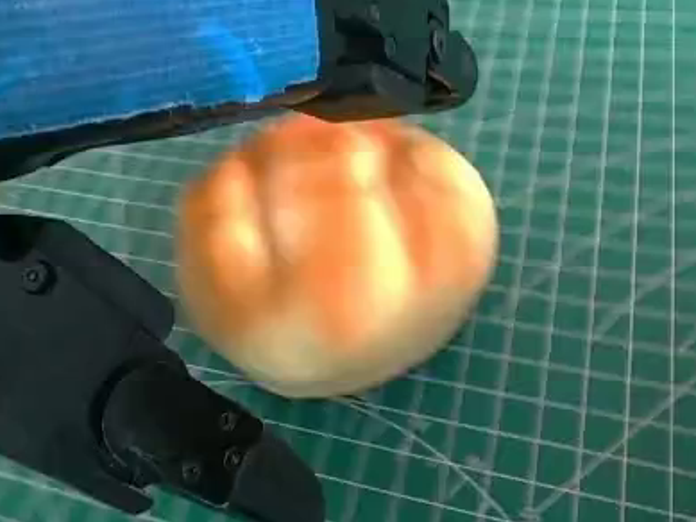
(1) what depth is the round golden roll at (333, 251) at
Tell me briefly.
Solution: Estimated at 14.5cm.
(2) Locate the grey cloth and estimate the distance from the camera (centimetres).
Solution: I can't tell, because I don't see any grey cloth.
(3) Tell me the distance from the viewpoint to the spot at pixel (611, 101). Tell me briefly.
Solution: 22.6cm or so.
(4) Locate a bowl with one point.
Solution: I can't tell, because I don't see any bowl.
